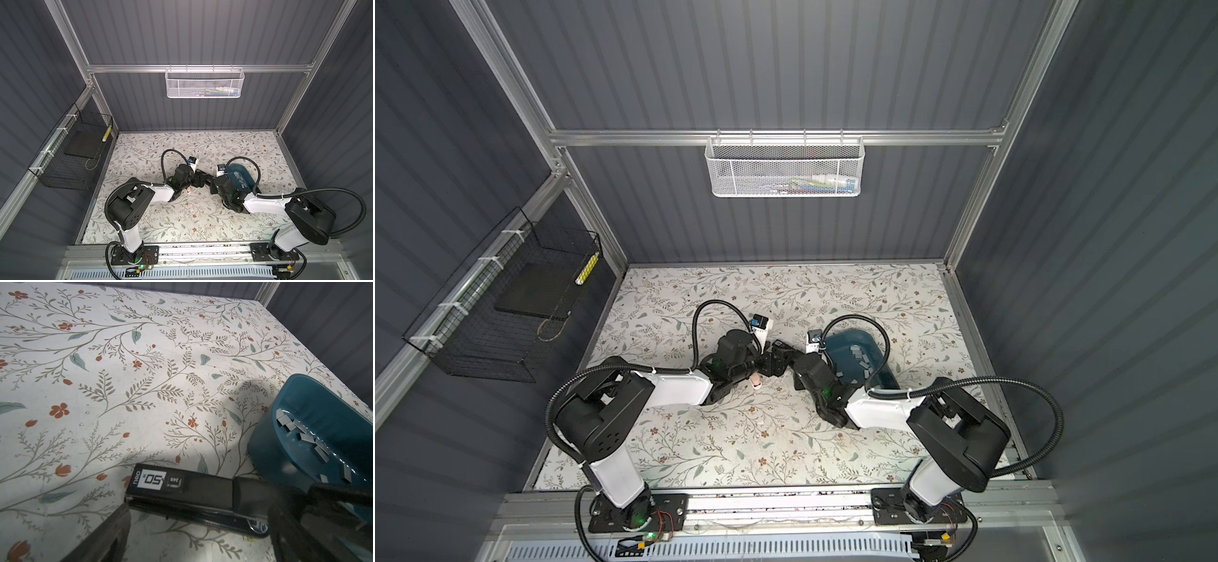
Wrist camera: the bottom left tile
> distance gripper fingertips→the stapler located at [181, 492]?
0.029 m
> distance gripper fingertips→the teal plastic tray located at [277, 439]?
0.100 m
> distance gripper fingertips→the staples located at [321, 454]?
0.247 m
